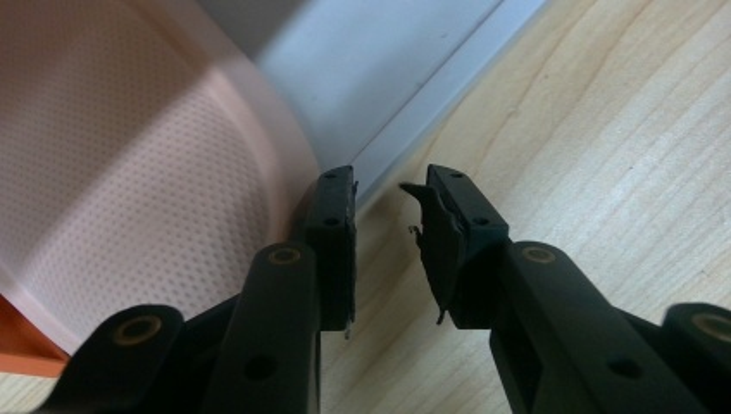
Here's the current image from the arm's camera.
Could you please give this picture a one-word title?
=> Gripper
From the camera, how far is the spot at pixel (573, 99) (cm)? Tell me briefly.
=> About 12.0 centimetres from the camera.
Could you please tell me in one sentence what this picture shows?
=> A black two-fingered gripper is held open above a light wood-grain surface, beside a pale pink object with a dotted texture and a smooth whitish-grey object.
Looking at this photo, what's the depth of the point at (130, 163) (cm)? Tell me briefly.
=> It's about 10.7 centimetres away.
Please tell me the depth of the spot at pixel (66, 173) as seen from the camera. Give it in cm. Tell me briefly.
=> 10.8 centimetres from the camera.
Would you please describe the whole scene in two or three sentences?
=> Two black gripper fingers with worn, ragged inner pads reach in from the bottom of the view over a light wood-grain surface. On the left is a pale pink object with a dotted surface and a smooth rim, with a bit of something orange at the lower left edge. A flat whitish-grey object with a straight edge runs diagonally across the top, and shadows fall over part of the scene.
